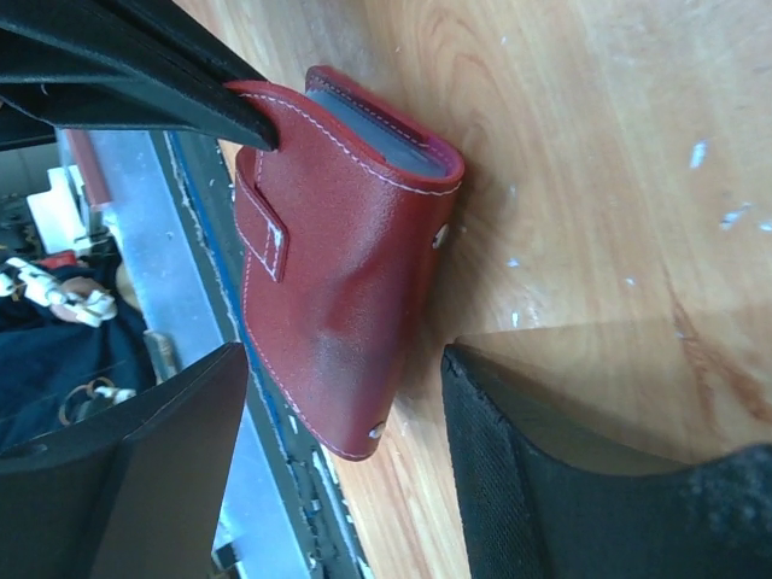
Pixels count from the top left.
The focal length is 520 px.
Is the white fleck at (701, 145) most distant from the left or right edge of the photo?
left
Turning the photo 90 degrees so its left edge becomes the bottom, would the white fleck be above or below the gripper?
above
